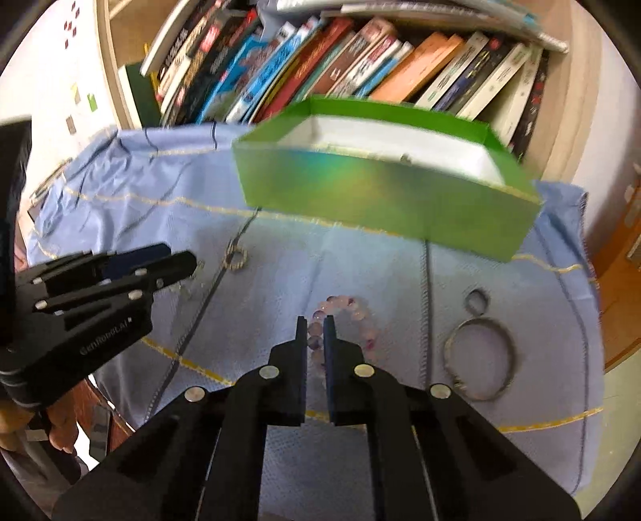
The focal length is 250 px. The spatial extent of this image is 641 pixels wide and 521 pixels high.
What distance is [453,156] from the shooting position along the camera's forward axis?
0.996 feet

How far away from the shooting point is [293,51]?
266mm

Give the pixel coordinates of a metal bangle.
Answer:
(481, 357)

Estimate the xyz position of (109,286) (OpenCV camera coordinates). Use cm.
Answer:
(-9.8, 1.2, 8.5)

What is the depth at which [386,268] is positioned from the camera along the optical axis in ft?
0.626

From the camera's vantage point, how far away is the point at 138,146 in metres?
0.389

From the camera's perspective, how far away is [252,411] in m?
0.060

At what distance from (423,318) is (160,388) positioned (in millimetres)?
193

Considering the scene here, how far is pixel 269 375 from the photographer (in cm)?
7.7

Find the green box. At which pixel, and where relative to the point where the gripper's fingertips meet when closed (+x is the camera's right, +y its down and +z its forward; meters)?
(385, 200), offset (0.054, -0.085, 0.060)

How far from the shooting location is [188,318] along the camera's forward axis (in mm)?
168

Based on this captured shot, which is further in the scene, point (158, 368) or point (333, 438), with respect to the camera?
point (158, 368)

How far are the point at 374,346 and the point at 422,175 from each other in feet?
0.407

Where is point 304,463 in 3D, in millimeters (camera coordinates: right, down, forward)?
(-7, 112, 103)

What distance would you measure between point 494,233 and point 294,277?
173 mm

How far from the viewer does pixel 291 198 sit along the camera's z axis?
22.3 cm

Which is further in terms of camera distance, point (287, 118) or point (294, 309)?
point (287, 118)

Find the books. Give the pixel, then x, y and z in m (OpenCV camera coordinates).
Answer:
(281, 60), at (-0.055, -0.311, 0.287)

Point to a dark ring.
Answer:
[477,301]

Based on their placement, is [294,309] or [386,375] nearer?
[386,375]

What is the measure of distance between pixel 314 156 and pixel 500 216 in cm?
15.8

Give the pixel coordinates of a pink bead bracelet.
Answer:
(353, 311)
